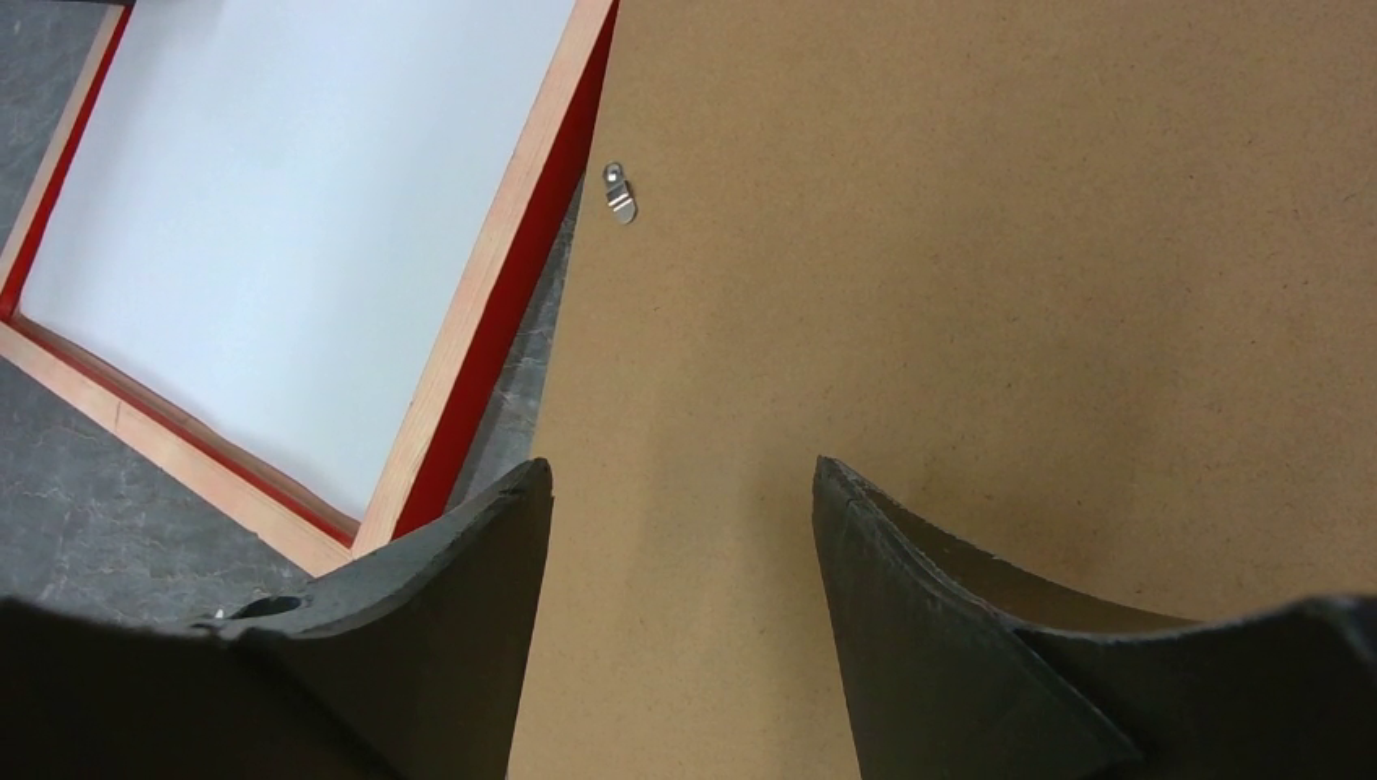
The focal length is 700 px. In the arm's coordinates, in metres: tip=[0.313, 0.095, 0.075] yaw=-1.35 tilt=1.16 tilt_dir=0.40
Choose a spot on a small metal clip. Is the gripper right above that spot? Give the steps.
Small metal clip: at (614, 177)
Where the gripper would land: (750, 495)
Error right in the image ≈ -0.041 m
Error up in the image ≈ 0.104 m
Image right, in the arm's axes = (cos(yaw), sin(yaw)) = (cos(-1.35), sin(-1.35)) = (0.219, -0.976)
Image up, in the arm's axes = (-sin(yaw), cos(yaw)) = (0.976, 0.219)
Move = error right × image right + error up × image up = -0.041 × (0.219, -0.976) + 0.104 × (0.976, 0.219) = (0.093, 0.063) m
New position = tip + move = (0.313, 0.095) + (0.093, 0.063) = (0.406, 0.158) m
Distance to move = √(0.093² + 0.063²) = 0.112 m
Lined up (within 0.02 m)? 0.112 ≥ 0.02, so no
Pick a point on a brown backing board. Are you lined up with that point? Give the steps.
Brown backing board: at (988, 272)
Where the gripper would land: (750, 495)
Error right in the image ≈ 0.067 m
Error up in the image ≈ 0.053 m
Image right, in the arm's axes = (cos(yaw), sin(yaw)) = (cos(-1.35), sin(-1.35)) = (0.219, -0.976)
Image up, in the arm's axes = (-sin(yaw), cos(yaw)) = (0.976, 0.219)
Move = error right × image right + error up × image up = 0.067 × (0.219, -0.976) + 0.053 × (0.976, 0.219) = (0.066, -0.054) m
New position = tip + move = (0.313, 0.095) + (0.066, -0.054) = (0.379, 0.041) m
Distance to move = √(0.066² + (-0.054)²) = 0.085 m
Lined up (within 0.02 m)? 0.085 ≥ 0.02, so no
